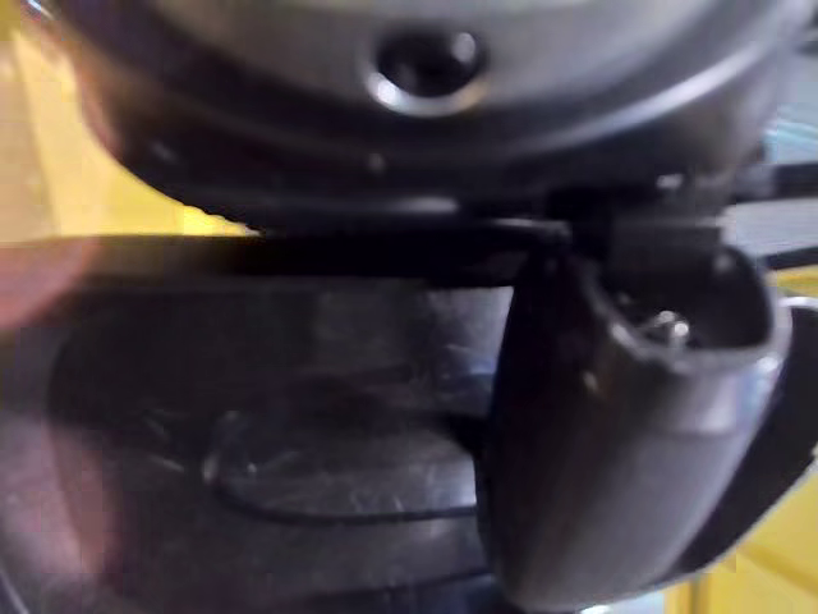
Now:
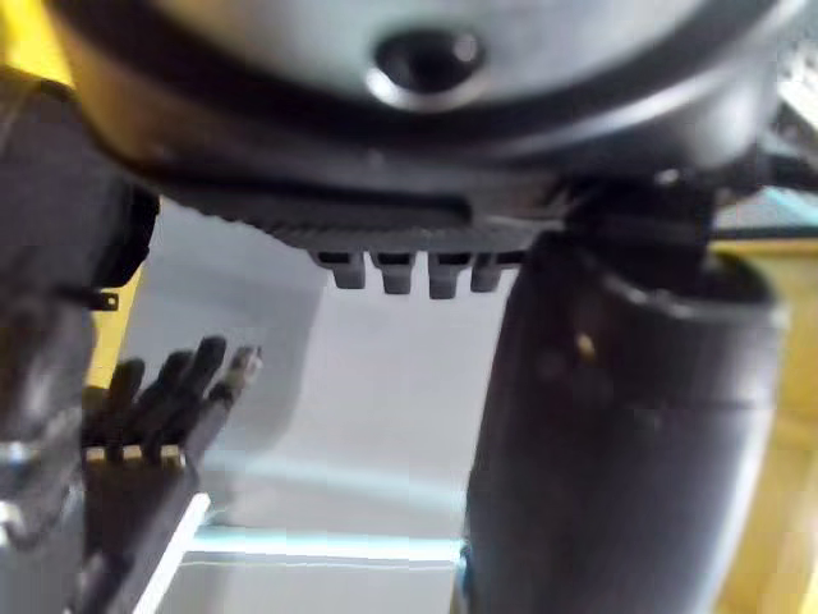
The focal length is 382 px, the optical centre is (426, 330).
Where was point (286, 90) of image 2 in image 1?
on the gripper
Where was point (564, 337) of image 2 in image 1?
on the gripper
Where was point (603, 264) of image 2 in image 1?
on the gripper
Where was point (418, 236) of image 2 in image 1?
moved
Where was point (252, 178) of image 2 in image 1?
on the gripper
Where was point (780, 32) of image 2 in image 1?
moved
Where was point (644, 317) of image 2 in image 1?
on the gripper
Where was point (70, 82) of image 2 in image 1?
moved
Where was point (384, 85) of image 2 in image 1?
moved
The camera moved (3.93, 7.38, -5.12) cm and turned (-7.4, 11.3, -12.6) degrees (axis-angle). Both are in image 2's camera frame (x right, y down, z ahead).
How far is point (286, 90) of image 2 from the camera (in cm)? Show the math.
Match in image 1: it moves with the camera, so can't triangulate
Depth ≈ 4.3 cm
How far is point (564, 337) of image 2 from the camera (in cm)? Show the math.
Match in image 1: it moves with the camera, so can't triangulate
Depth ≈ 4.8 cm
